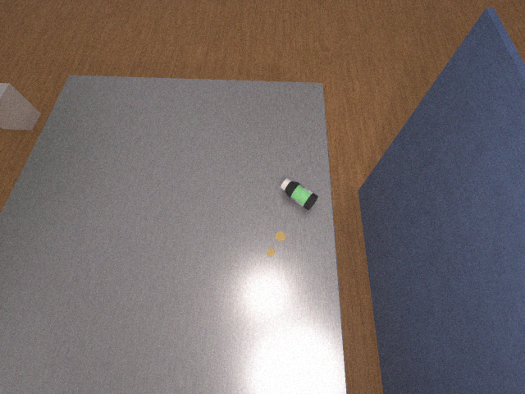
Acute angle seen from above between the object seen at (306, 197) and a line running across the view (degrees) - 39°
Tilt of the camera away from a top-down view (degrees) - 26°
